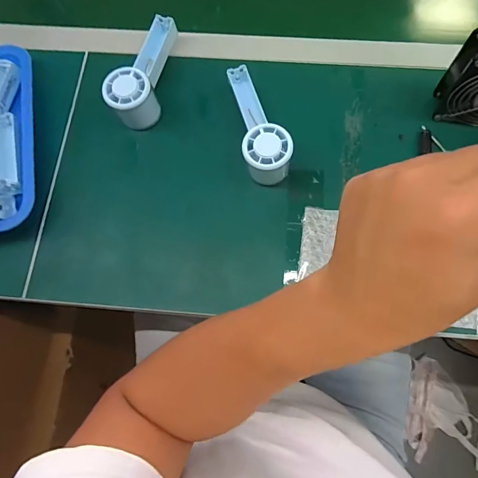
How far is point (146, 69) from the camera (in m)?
0.468
